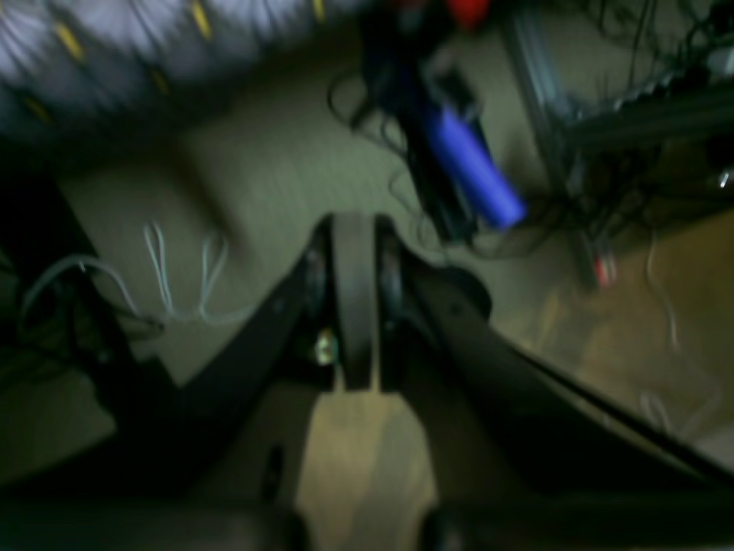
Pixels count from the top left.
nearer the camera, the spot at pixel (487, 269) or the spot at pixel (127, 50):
The spot at pixel (127, 50).
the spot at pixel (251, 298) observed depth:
85.2 cm.
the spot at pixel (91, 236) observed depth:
76.1 cm.
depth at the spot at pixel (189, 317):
82.7 cm.
